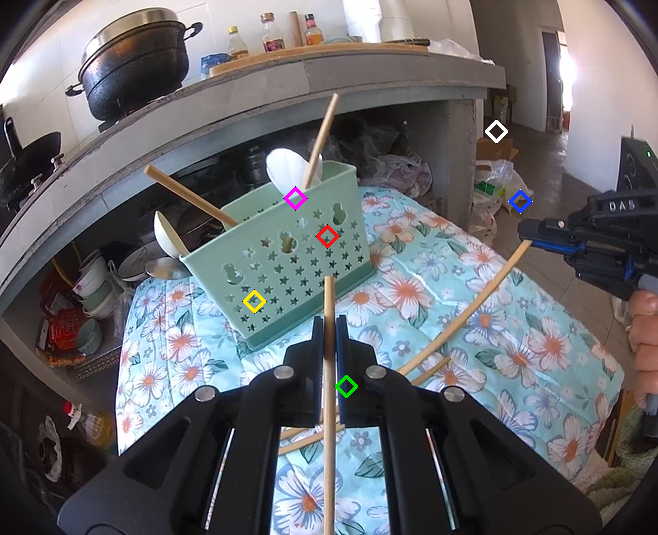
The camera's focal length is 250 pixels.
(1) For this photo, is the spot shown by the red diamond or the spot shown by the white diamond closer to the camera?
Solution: It's the spot shown by the red diamond.
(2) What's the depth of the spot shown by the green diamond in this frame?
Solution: That's 74 mm.
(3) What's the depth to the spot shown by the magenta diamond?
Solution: I'd estimate 213 mm.
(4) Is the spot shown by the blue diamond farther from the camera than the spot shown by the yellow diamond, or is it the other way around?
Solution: The more distant is the spot shown by the blue diamond.
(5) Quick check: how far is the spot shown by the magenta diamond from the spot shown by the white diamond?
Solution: That's roughly 3847 mm.
